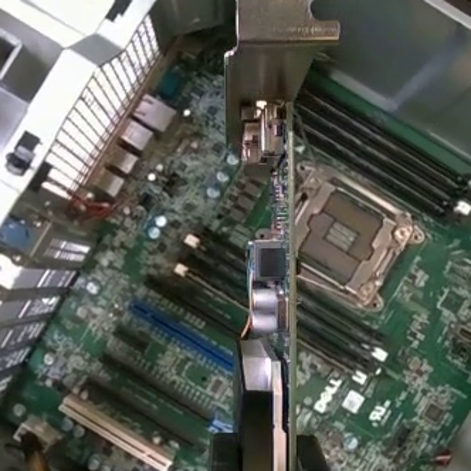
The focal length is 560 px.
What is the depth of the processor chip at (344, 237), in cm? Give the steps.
Real size ≈ 7.6 cm
Opposite edges: (322, 285), (369, 187)
Apparent size = √((369 − 322)² + (285 − 187)²) = 109 px
Depth = focal length × real size ÷ apparent size = 560 × 7.6 ÷ 109 = 39.0 cm
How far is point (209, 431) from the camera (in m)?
0.390
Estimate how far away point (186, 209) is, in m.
0.389
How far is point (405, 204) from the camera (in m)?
0.391
